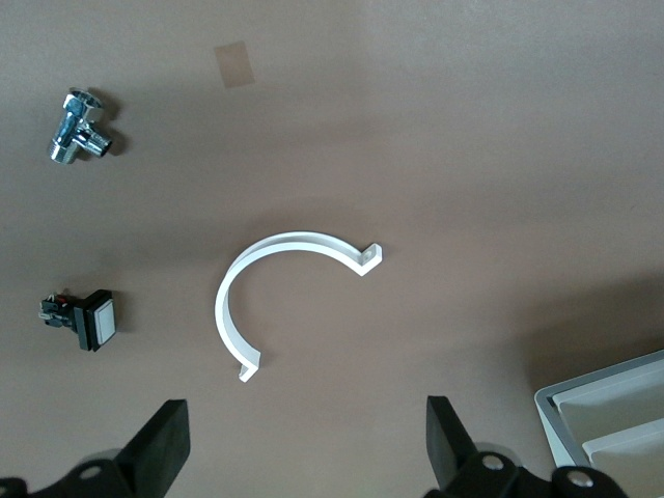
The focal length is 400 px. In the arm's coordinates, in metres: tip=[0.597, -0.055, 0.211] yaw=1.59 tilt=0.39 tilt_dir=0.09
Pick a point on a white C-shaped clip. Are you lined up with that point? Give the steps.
White C-shaped clip: pixel (245, 258)
Where the gripper would land: (315, 211)
Gap right in the picture ~ -0.063 m
Gap up in the picture ~ -0.036 m
Picture right, in the arm's axes = (cos(yaw), sin(yaw)) = (cos(1.59), sin(1.59)) = (-0.019, 1.000)
Picture up, in the arm's axes = (-sin(yaw), cos(yaw)) = (-1.000, -0.019)
Move = gap right * picture right + gap up * picture up = -0.063 * (-0.019, 1.000) + (-0.036) * (-1.000, -0.019) = (0.037, -0.062) m
Goal = tip + move = (0.597, -0.055) + (0.037, -0.062) = (0.634, -0.117) m
Distance to move = sqrt(0.037**2 + (-0.062)**2) = 0.072 m
Lined up (within 0.02 m)? 0.072 >= 0.02, so no
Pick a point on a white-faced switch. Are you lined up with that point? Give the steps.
White-faced switch: pixel (84, 317)
Where the gripper would land: (315, 211)
Gap right in the picture ~ -0.213 m
Gap up in the picture ~ -0.084 m
Picture right, in the arm's axes = (cos(yaw), sin(yaw)) = (cos(1.59), sin(1.59)) = (-0.019, 1.000)
Picture up, in the arm's axes = (-sin(yaw), cos(yaw)) = (-1.000, -0.019)
Move = gap right * picture right + gap up * picture up = -0.213 * (-0.019, 1.000) + (-0.084) * (-1.000, -0.019) = (0.088, -0.211) m
Goal = tip + move = (0.597, -0.055) + (0.088, -0.211) = (0.685, -0.266) m
Distance to move = sqrt(0.088**2 + (-0.211)**2) = 0.229 m
Lined up (within 0.02 m)? 0.229 >= 0.02, so no
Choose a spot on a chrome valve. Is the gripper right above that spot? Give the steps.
Chrome valve: pixel (78, 125)
Where the gripper would land: (315, 211)
Gap right in the picture ~ -0.175 m
Gap up in the picture ~ 0.081 m
Picture right, in the arm's axes = (cos(yaw), sin(yaw)) = (cos(1.59), sin(1.59)) = (-0.019, 1.000)
Picture up, in the arm's axes = (-sin(yaw), cos(yaw)) = (-1.000, -0.019)
Move = gap right * picture right + gap up * picture up = -0.175 * (-0.019, 1.000) + 0.081 * (-1.000, -0.019) = (-0.078, -0.177) m
Goal = tip + move = (0.597, -0.055) + (-0.078, -0.177) = (0.519, -0.232) m
Distance to move = sqrt((-0.078)**2 + (-0.177)**2) = 0.193 m
Lined up (within 0.02 m)? 0.193 >= 0.02, so no
